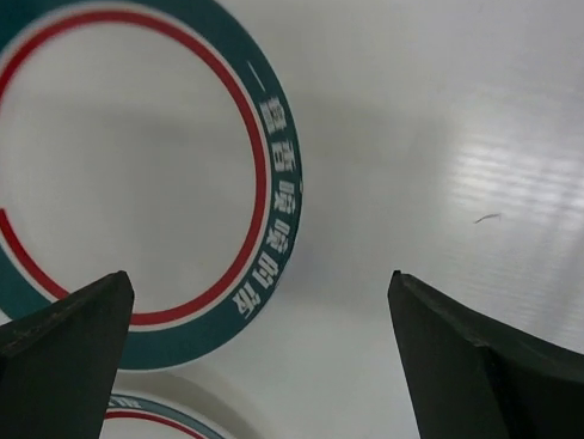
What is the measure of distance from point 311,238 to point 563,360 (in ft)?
0.500

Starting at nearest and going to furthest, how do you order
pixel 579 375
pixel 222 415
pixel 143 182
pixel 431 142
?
pixel 579 375, pixel 431 142, pixel 143 182, pixel 222 415

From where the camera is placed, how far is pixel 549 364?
74 mm

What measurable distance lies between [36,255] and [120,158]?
0.260 feet

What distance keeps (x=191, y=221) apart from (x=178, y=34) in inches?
3.51

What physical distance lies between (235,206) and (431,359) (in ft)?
0.451

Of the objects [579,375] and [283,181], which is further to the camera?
[283,181]

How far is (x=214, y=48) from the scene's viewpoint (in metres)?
0.214

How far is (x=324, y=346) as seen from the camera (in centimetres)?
23.5

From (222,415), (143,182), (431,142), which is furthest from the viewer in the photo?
(222,415)

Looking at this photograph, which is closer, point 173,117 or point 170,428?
point 173,117

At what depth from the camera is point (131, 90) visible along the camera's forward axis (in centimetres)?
22.7

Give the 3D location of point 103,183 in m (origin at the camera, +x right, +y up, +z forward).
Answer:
(-0.098, 0.019, 0.239)

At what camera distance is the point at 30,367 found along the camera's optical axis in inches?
3.44

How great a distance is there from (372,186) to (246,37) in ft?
0.286

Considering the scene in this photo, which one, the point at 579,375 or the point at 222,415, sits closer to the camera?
the point at 579,375

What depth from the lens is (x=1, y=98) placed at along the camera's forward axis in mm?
244

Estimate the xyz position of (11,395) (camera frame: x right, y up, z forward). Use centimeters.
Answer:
(-5.0, -3.1, 8.1)

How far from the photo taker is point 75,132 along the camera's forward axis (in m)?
0.237

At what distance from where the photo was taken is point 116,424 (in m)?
0.269

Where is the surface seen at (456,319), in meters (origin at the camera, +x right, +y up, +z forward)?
(0.035, -0.022, 0.101)

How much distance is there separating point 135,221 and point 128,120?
2.02 inches

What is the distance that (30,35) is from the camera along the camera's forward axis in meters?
0.230
